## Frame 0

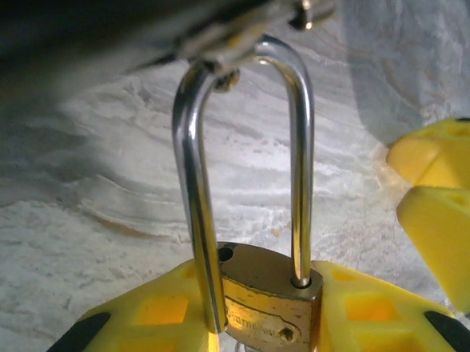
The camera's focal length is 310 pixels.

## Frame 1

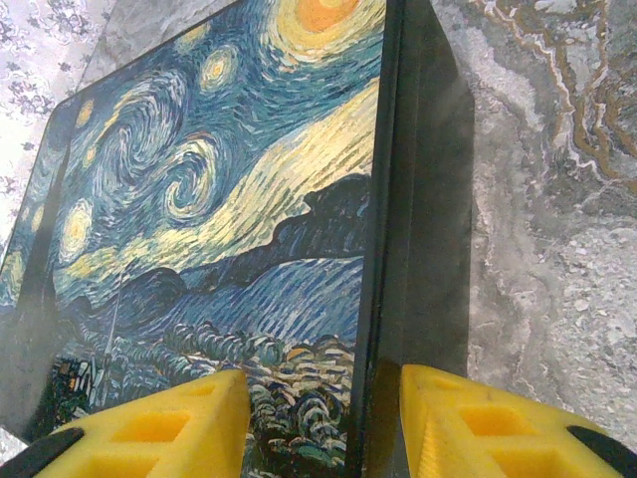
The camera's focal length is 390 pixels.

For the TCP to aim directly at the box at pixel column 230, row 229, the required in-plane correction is three centimetres left and two centimetres up.
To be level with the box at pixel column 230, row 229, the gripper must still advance four centimetres.
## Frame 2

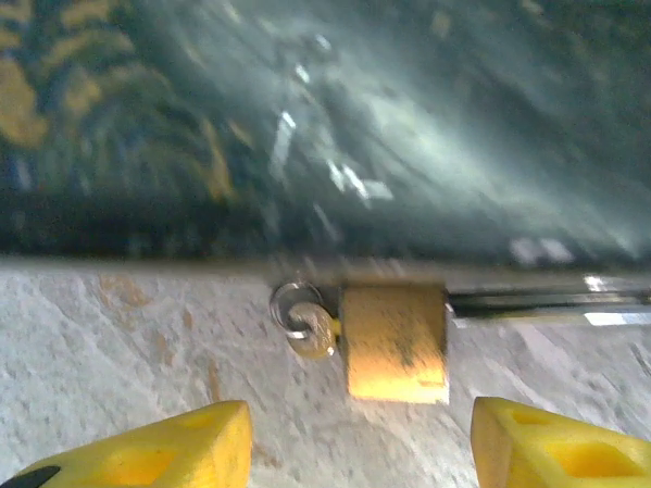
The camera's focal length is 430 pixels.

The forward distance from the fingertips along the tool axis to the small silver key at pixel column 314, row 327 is three centimetres.
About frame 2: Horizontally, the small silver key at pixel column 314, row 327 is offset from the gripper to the left.
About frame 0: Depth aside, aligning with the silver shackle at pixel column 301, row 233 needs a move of one centimetre right and three centimetres up.
